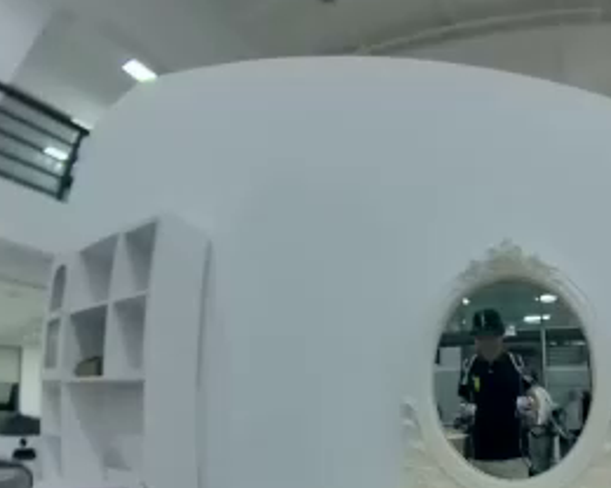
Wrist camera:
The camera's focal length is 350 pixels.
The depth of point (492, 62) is 13.5 ft.
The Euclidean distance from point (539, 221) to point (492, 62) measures 13.7 ft.
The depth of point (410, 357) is 3.3 ft.
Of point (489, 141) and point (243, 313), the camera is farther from point (243, 313).
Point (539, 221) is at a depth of 3.1 ft.
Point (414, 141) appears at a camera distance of 4.3 ft.
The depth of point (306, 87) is 5.9 ft.
